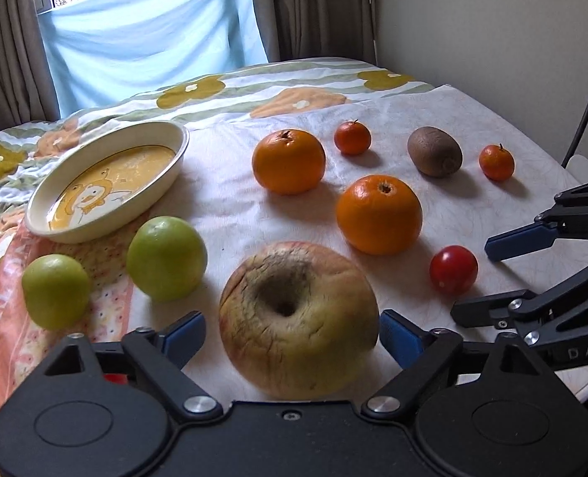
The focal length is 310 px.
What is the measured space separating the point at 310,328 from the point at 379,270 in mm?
101

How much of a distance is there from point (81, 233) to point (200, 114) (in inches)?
30.33

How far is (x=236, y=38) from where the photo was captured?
4.398 ft

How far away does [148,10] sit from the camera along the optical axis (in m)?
1.080

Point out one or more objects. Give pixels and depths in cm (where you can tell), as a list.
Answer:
- pink cloth [2, 330]
- big wrinkled apple [299, 318]: 11.5 cm

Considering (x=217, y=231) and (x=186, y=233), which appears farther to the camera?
(x=217, y=231)

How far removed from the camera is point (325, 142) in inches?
12.57

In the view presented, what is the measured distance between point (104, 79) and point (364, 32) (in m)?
1.330

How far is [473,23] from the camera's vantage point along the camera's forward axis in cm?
70.8

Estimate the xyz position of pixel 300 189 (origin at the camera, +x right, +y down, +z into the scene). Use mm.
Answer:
(5, -40, 248)

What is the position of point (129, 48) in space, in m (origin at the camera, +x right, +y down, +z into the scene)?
(-0.815, -0.951, 1.172)

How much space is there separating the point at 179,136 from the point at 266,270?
0.802ft

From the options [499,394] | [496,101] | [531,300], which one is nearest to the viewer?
[499,394]

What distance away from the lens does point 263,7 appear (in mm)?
1154

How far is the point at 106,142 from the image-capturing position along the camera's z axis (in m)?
0.334

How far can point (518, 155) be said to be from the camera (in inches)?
11.33

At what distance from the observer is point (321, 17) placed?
1217 mm

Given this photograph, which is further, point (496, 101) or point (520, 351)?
point (496, 101)
